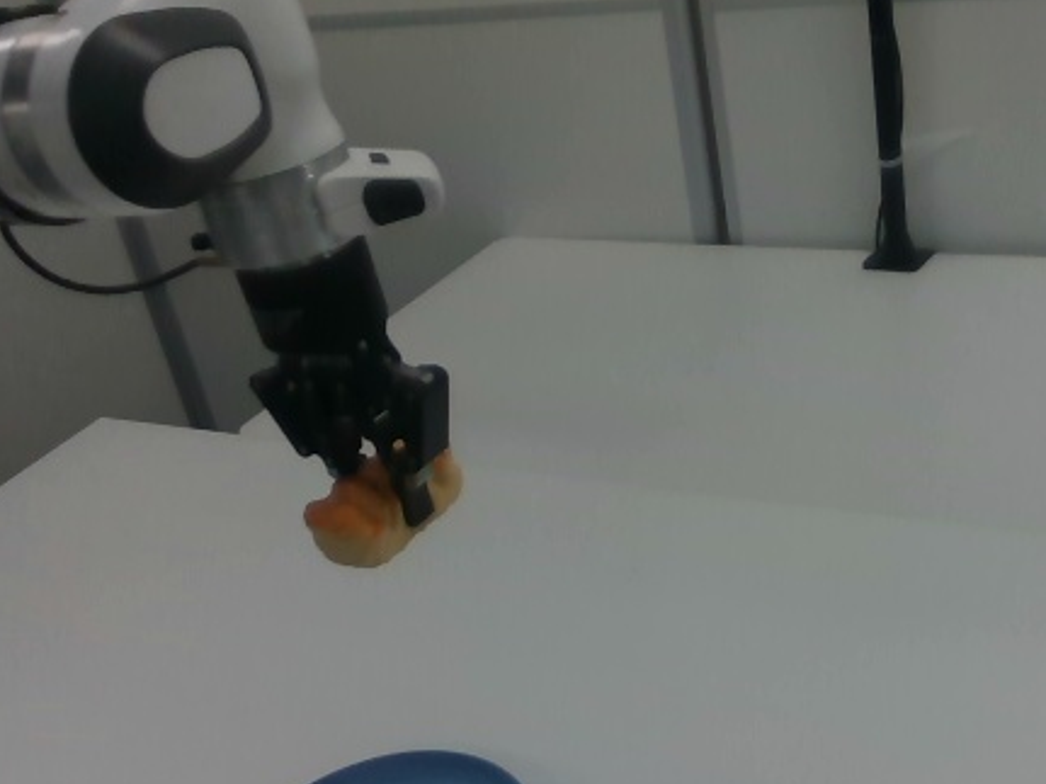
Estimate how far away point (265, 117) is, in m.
0.740
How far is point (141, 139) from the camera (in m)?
0.677
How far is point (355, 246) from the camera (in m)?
0.836
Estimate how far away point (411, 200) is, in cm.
80.7
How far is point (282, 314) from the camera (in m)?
0.815
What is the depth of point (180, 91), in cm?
68.7
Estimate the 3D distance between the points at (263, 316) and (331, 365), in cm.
5.0
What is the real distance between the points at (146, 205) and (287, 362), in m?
0.181
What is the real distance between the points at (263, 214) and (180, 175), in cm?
8.1
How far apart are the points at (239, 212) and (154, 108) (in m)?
0.104
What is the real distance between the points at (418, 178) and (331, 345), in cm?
10.5
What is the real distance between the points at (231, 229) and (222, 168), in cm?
6.3
